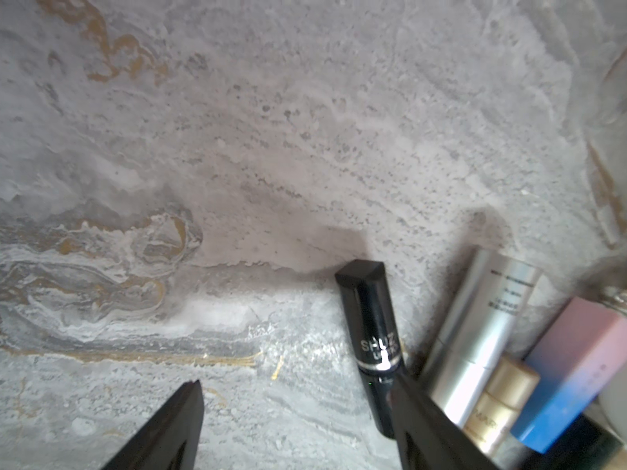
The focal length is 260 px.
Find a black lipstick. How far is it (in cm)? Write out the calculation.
Pixel: (371, 326)
Edges: (354, 353), (400, 342)
Apparent size = √((400 − 354)² + (353 − 342)²) = 47 px
Real size ≈ 1.9 cm
Distance = focal length × real size ÷ apparent size = 260 × 1.9 ÷ 47 = 10.5 cm
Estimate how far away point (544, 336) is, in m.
0.131
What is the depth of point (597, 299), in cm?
12.8
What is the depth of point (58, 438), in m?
0.121
